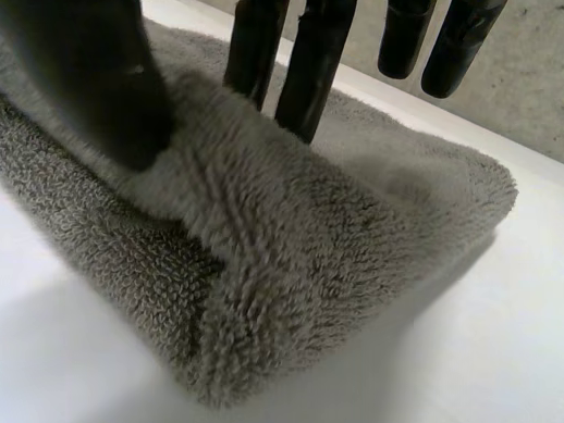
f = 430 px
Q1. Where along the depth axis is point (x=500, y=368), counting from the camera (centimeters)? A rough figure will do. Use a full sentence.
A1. Measured from the camera, point (x=500, y=368) is 22cm away.

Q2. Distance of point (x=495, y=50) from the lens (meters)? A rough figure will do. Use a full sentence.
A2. In this image, the depth of point (x=495, y=50) is roughly 0.57m.

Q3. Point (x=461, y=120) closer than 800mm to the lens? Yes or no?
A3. Yes

